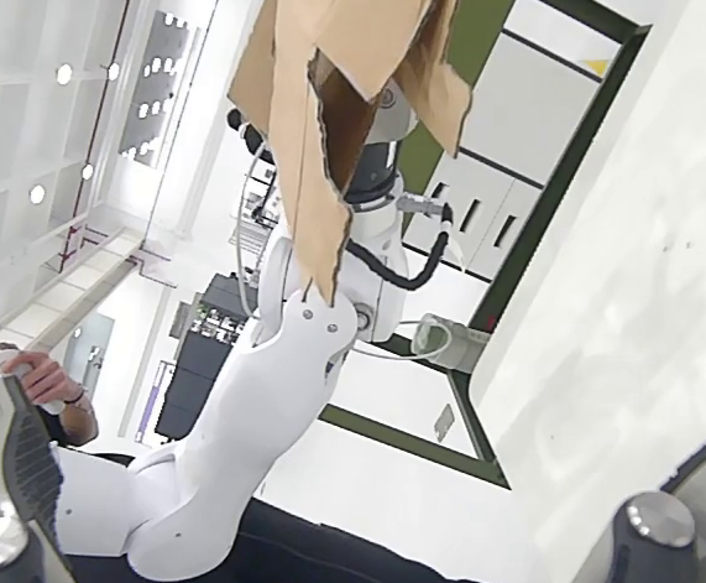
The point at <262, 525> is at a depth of 98 cm.
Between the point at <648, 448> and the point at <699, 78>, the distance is 30 cm.
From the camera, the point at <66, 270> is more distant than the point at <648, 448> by 621 cm.
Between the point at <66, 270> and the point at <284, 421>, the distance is 695 cm.
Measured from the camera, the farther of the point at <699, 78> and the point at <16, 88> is the point at <16, 88>.
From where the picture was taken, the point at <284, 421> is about 47 cm away.
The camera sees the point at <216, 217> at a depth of 674 cm.
